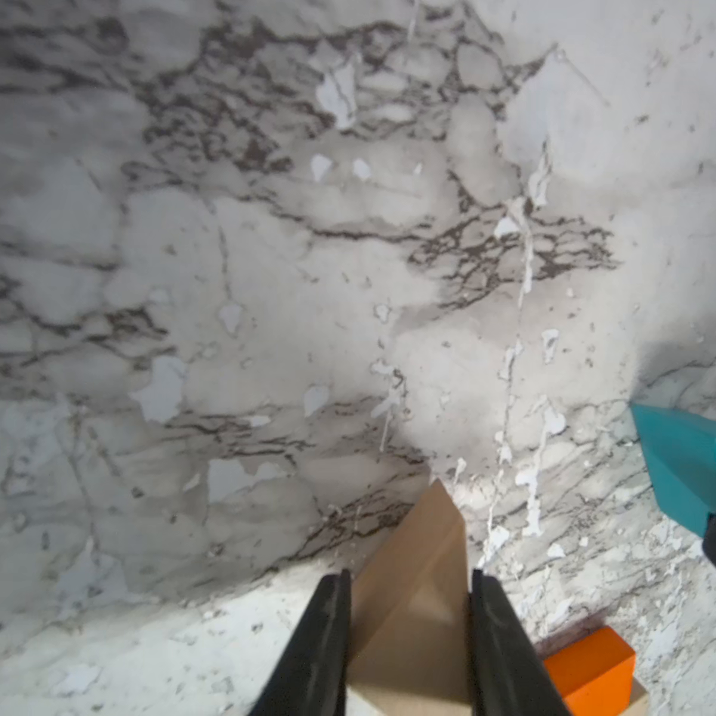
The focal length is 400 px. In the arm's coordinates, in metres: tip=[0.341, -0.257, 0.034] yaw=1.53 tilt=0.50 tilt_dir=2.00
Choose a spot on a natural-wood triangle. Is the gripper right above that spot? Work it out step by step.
Natural-wood triangle: at (417, 575)
Going straight down, the gripper lands at: (400, 592)
Offset right in the picture ≈ -0.001 m
Offset up in the picture ≈ 0.013 m
Picture right, in the arm's axes = (cos(yaw), sin(yaw)) = (cos(1.53), sin(1.53)) = (0.041, 0.999)
Picture up, in the arm's axes = (-sin(yaw), cos(yaw)) = (-0.999, 0.041)
Move = offset right × picture right + offset up × picture up = -0.001 × (0.041, 0.999) + 0.013 × (-0.999, 0.041) = (-0.013, 0.000) m
New position = tip + move = (0.341, -0.257) + (-0.013, 0.000) = (0.328, -0.257) m
Length of the move = √((-0.013)² + 0.000²) = 0.013 m
Lined up (within 0.02 m)? 0.013 < 0.02, so yes
